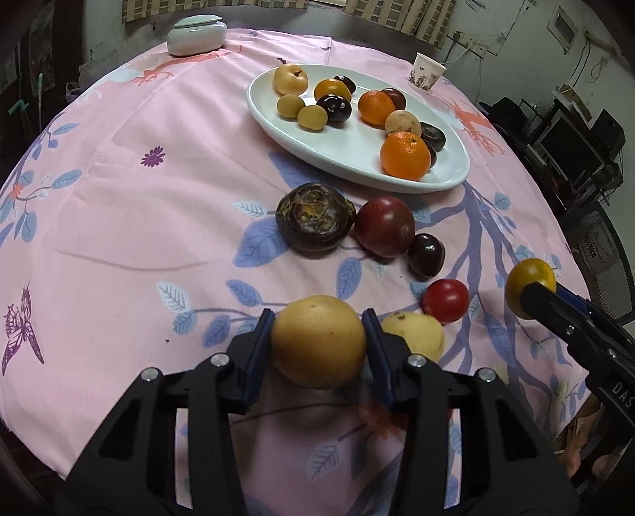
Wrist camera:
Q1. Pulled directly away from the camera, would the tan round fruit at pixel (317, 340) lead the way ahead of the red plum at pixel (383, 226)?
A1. No

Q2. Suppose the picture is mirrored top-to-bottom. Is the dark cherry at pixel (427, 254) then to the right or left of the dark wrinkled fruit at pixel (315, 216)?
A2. Right

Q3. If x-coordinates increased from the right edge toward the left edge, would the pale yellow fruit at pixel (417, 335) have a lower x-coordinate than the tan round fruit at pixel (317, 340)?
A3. Yes

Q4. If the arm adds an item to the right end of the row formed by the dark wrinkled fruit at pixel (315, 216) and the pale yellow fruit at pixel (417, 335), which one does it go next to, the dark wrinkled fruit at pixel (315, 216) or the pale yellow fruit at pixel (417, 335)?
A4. The pale yellow fruit

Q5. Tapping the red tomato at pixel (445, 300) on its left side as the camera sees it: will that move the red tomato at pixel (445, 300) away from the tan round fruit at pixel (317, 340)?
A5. Yes

